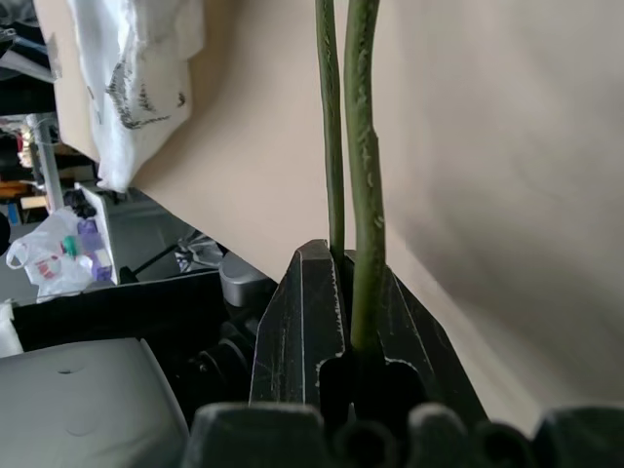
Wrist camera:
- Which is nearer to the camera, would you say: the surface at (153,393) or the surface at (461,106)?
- the surface at (461,106)
